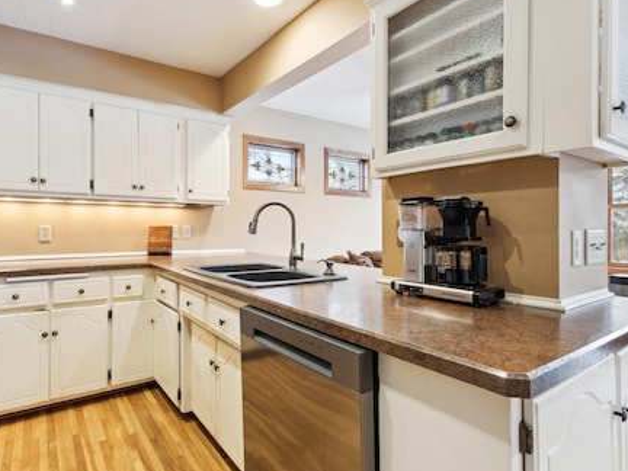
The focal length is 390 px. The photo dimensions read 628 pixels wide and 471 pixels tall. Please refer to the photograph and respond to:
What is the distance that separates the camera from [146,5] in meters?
2.21

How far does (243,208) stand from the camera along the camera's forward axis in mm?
3810

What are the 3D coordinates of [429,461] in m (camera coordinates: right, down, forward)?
(0.26, 0.51, 0.95)

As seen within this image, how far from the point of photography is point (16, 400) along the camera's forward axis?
7.12ft

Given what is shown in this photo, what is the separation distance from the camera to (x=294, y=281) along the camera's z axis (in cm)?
178

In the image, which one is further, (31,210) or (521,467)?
(31,210)

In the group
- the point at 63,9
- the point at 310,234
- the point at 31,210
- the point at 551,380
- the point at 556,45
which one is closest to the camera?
the point at 551,380

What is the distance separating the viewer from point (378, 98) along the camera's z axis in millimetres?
1642

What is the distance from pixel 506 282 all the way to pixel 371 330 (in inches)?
25.6

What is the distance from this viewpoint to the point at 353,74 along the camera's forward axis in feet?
11.1

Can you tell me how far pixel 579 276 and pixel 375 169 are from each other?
0.78 meters

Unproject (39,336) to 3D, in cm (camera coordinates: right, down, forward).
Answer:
(-168, 62, 224)

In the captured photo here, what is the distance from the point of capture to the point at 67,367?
2.34 metres

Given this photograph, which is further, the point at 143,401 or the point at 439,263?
the point at 143,401

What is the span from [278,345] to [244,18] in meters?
2.07

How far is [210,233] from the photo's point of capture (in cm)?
354

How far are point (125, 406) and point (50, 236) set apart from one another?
134 centimetres

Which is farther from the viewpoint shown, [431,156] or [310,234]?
[310,234]

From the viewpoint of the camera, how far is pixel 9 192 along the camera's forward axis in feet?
7.58

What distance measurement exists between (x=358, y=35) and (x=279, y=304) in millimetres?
1512

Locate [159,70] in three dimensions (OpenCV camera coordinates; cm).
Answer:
(-125, -133, 299)

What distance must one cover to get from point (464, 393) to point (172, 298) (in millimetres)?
1881

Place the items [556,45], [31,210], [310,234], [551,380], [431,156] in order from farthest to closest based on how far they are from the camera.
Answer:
1. [310,234]
2. [31,210]
3. [431,156]
4. [556,45]
5. [551,380]
